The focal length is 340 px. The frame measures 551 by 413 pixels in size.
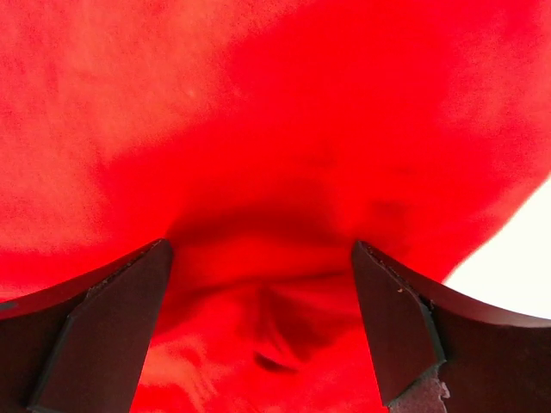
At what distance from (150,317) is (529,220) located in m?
0.171

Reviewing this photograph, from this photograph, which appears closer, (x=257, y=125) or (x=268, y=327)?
(x=257, y=125)

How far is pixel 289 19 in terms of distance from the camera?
0.109 metres

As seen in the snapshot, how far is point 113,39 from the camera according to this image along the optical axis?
0.358 feet

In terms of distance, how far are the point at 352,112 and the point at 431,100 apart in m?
0.030

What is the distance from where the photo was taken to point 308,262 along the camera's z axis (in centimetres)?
15.6

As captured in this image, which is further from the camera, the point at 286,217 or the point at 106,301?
the point at 286,217

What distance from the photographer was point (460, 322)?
66 millimetres

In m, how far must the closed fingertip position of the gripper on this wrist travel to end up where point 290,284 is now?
0.026

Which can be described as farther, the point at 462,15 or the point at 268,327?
the point at 268,327

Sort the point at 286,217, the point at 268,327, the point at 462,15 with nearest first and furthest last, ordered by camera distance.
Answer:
1. the point at 462,15
2. the point at 286,217
3. the point at 268,327

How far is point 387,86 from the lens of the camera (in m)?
0.121

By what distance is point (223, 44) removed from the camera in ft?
0.366

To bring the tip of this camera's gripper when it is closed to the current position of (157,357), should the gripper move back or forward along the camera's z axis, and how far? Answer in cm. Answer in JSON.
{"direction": "forward", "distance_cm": 3.3}

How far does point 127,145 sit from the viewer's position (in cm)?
12.7

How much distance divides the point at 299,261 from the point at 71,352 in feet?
0.320

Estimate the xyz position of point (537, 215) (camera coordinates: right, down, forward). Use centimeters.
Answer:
(12.0, 0.2, 15.2)

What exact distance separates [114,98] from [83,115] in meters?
0.014

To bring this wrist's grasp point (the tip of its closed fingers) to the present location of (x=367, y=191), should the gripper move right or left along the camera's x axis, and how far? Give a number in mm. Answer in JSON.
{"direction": "right", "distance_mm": 44}

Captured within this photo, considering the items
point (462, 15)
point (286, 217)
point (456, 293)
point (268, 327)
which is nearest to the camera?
point (456, 293)

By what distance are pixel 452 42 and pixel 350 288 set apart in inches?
4.29

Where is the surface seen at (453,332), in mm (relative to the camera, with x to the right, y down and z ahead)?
(36, 25, 68)

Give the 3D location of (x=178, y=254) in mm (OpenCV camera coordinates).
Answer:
(-44, 19, 153)

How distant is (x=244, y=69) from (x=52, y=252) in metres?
0.117

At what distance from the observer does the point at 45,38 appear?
108 millimetres

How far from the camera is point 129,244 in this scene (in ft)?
0.492

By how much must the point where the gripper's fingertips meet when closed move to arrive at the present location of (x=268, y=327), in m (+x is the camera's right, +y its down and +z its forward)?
(0.002, 0.044, 0.026)
